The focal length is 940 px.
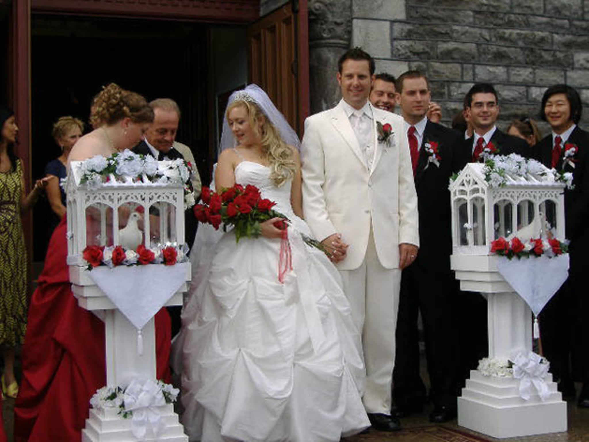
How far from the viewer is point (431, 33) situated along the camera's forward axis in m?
8.67

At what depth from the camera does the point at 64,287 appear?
5.02 m

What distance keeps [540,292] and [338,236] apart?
1.22 metres

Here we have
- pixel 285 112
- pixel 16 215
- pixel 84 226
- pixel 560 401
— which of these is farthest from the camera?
pixel 285 112

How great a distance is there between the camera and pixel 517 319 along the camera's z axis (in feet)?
18.1

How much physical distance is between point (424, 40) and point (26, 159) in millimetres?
3816

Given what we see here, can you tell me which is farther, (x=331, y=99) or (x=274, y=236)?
(x=331, y=99)

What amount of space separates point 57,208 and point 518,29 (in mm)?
4851

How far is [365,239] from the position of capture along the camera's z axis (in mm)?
5449

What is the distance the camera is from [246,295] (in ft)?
16.4

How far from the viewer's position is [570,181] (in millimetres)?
5613

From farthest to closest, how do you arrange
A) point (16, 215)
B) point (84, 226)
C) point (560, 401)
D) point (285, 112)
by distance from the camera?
point (285, 112) → point (16, 215) → point (560, 401) → point (84, 226)

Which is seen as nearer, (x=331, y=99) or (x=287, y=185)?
(x=287, y=185)

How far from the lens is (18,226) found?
21.2 ft

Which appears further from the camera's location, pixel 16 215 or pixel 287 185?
pixel 16 215

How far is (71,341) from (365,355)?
1.74 m

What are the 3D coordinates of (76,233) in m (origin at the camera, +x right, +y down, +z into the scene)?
(-1.07, 0.06, 4.60)

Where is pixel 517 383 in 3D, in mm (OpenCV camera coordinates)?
(1280, 931, 5371)

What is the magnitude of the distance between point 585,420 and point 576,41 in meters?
4.80

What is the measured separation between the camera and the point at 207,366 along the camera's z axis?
4.95m

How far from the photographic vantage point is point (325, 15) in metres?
8.23

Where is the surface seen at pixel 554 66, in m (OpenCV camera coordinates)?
(2.57, -1.53, 9.26)

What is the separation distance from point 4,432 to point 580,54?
6940 millimetres
